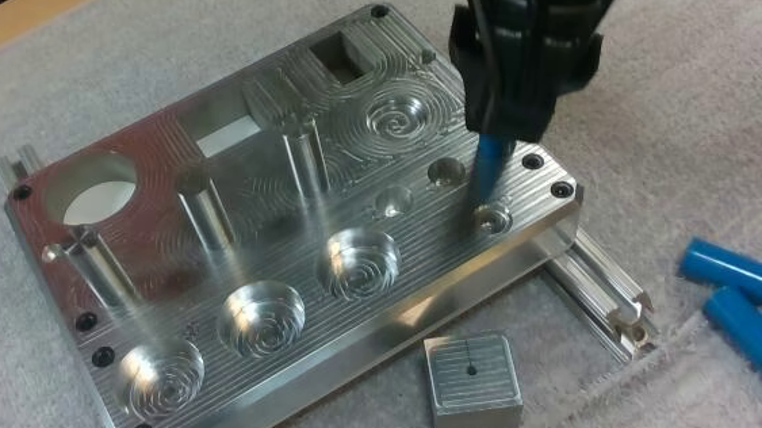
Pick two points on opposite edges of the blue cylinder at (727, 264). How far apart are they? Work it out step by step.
Physical size: about 1.7 cm
Edges: (719, 285), (732, 252)
Size in the image = sqrt((732 - 719)^2 + (285 - 252)^2) = 35 px
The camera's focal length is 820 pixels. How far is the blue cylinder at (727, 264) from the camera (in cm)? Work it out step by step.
Depth = focal length * physical size / size in the image = 820 * 1.7 / 35 = 39.8 cm
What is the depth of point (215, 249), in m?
0.40
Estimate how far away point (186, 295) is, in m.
0.39
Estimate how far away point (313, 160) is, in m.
0.39
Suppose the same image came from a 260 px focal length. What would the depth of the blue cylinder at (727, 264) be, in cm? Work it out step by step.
Depth = focal length * physical size / size in the image = 260 * 1.7 / 35 = 12.6 cm
